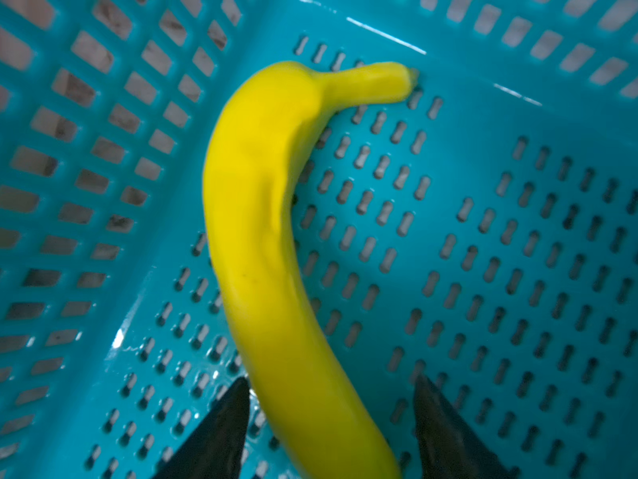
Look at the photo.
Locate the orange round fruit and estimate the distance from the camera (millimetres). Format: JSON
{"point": null, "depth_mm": null}
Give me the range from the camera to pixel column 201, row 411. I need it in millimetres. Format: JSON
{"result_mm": 110}
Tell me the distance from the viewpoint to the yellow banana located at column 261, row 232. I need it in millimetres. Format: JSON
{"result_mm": 79}
